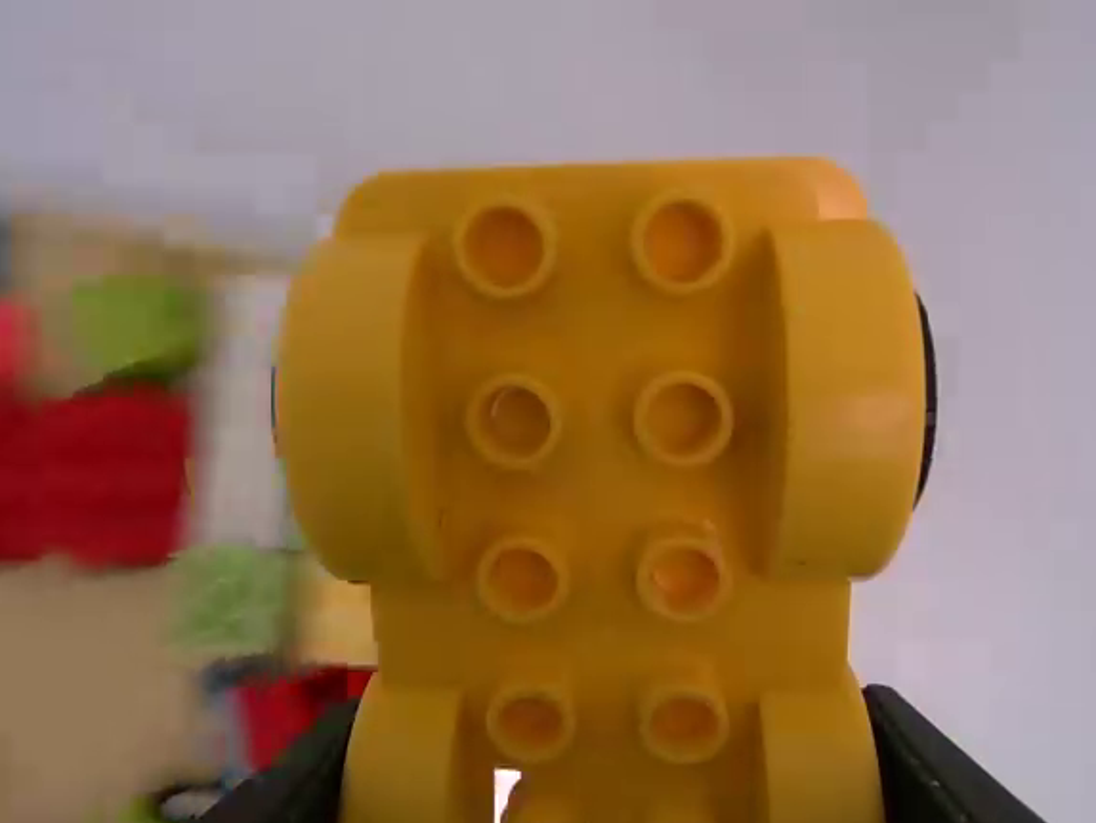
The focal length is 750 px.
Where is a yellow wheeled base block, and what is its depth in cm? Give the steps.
Position in the image: (602, 518)
Edge pixels: (306, 537), (902, 537)
Apparent size = 902 - 306 = 596 px
Actual size ~ 5.7 cm
Distance from the camera = focal length * actual size / apparent size = 750 * 5.7 / 596 = 7.2 cm
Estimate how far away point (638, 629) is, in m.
0.08
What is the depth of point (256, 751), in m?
0.24
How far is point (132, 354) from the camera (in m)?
0.24
